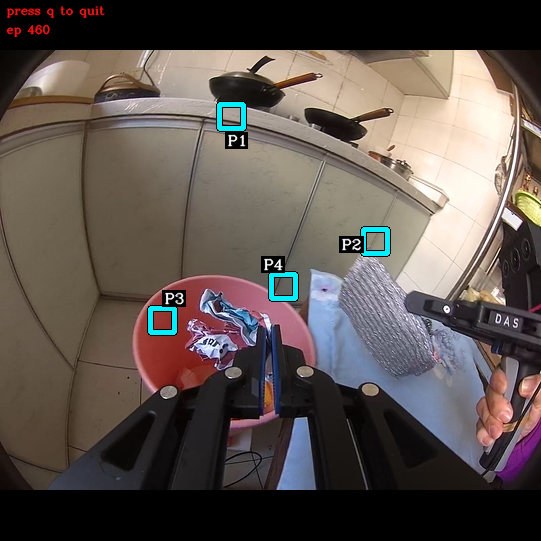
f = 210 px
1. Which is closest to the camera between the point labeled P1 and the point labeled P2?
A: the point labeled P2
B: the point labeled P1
B
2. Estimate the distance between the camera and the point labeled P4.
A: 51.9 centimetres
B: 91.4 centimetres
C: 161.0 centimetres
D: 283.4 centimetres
B
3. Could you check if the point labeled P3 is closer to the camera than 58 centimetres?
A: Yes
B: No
A
